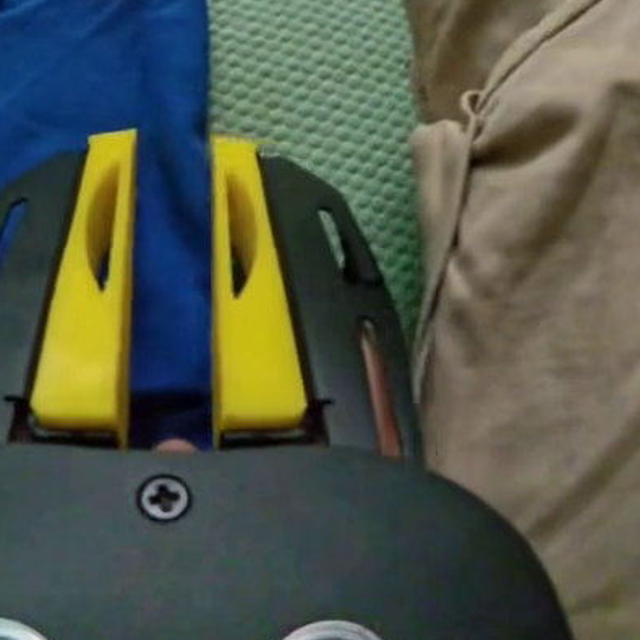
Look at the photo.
(1) I'd like to know the distance between point (x=559, y=370) and point (x=525, y=29). Use cm. Number only.
Solution: 10.0
(2) distance camera point (x=112, y=73)
Use cm. Number only.
Solution: 16.9
(3) Roughly how far is point (x=112, y=73) from point (x=206, y=8) in the actual scene in cm? Number only.
Solution: 6.2
(4) So which is further, point (x=559, y=370) or point (x=337, y=64)?
Solution: point (x=337, y=64)
